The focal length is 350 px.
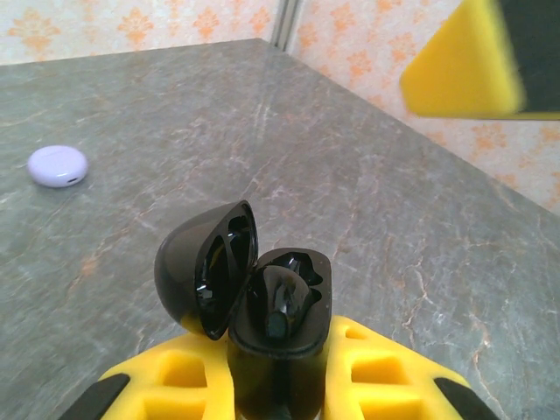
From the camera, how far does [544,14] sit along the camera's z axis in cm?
8.5

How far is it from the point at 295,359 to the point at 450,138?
0.680m

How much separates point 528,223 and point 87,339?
561mm

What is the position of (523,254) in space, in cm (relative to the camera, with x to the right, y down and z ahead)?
(31.7, 5.6, 43.6)

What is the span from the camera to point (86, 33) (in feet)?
1.630

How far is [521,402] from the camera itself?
0.286m

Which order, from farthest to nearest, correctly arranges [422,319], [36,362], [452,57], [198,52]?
[198,52] > [422,319] > [36,362] > [452,57]

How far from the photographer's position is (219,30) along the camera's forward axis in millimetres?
668

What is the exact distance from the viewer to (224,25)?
0.671 meters

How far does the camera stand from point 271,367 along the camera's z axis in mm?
61

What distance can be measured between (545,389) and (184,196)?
0.379 meters

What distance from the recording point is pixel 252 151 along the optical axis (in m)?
0.444

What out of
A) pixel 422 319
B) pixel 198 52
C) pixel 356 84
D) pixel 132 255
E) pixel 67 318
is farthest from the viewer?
pixel 356 84

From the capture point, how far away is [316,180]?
0.434 metres

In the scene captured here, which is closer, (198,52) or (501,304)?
(501,304)

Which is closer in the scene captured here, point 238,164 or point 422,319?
point 422,319

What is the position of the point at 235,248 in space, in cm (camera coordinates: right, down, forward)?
(-1.0, 1.0, 8.9)

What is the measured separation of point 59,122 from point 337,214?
0.335m

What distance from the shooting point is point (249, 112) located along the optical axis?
20.25 inches

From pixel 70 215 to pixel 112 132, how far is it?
135mm

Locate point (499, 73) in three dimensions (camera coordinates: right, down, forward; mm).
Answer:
(59, -36, 90)

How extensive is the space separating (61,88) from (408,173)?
484 millimetres

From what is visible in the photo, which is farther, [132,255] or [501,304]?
[501,304]
